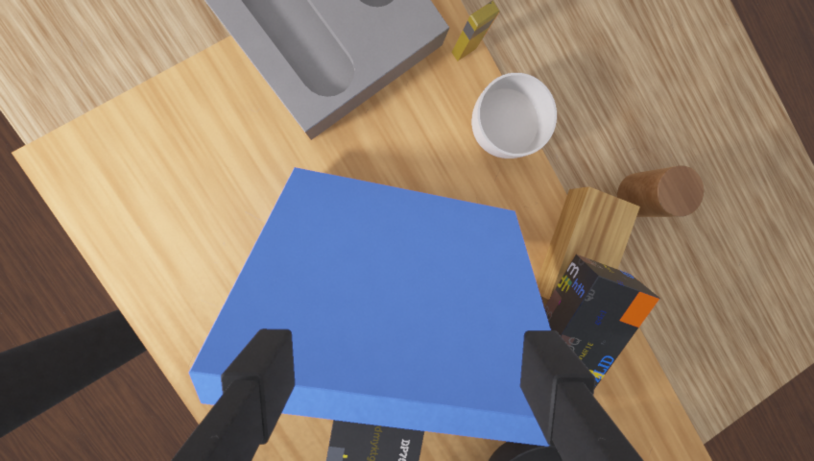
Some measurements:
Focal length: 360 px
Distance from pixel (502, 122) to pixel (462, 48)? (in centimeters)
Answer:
6 centimetres
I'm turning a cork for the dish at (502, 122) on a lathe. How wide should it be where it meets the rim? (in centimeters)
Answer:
5 centimetres
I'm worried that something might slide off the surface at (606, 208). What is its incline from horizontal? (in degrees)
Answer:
0 degrees
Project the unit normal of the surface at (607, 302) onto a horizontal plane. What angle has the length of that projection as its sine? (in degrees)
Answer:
20 degrees
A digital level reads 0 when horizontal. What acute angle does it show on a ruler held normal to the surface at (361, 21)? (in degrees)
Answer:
90 degrees
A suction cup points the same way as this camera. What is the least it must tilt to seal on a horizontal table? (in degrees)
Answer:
6 degrees
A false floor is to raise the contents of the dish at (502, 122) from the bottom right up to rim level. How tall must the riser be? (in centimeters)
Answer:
2 centimetres
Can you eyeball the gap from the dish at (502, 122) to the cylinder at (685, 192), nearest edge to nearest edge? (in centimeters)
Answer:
8 centimetres
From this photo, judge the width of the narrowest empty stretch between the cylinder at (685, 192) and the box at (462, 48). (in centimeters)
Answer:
16 centimetres
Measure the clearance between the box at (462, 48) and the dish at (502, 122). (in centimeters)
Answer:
3 centimetres
